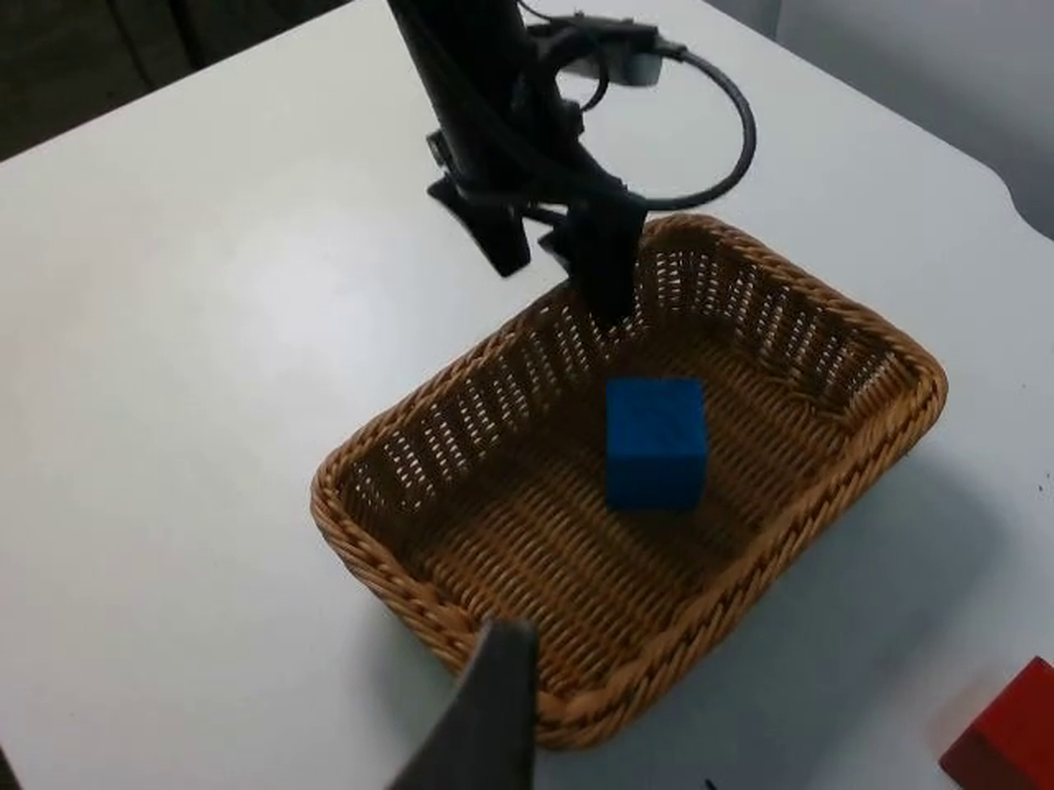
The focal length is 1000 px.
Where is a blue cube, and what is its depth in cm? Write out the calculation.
Pixel: (656, 415)
Edge pixels: (657, 379), (657, 509)
Apparent size = 509 − 379 = 130 px
Actual size ≈ 7.0 cm
Distance = focal length × actual size / apparent size = 1000 × 7.0 / 130 = 53.8 cm
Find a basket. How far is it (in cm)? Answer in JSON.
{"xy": [463, 509], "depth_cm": 54.8}
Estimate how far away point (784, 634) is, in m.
0.51
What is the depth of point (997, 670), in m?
0.49
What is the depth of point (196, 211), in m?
0.71
